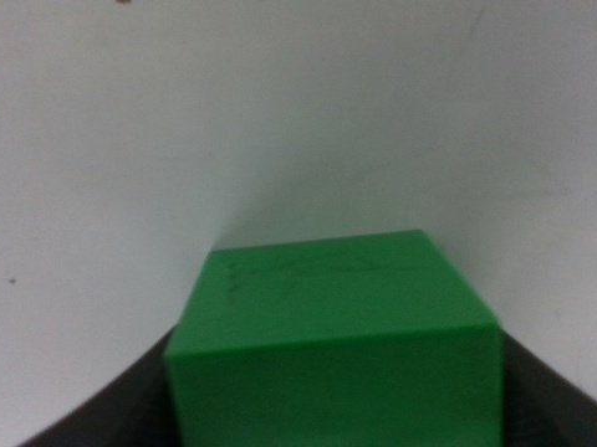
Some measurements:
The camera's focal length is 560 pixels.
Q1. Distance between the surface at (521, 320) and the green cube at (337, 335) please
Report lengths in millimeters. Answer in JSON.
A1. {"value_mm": 71}

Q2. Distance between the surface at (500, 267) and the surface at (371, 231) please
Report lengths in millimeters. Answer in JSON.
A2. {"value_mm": 33}

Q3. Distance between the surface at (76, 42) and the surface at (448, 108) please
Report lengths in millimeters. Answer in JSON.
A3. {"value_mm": 81}

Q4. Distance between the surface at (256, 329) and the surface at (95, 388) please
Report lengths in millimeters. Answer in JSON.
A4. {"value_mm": 67}

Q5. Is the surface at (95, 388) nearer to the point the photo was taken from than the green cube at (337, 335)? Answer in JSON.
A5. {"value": false}

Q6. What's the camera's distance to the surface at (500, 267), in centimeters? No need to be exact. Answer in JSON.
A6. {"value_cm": 14}

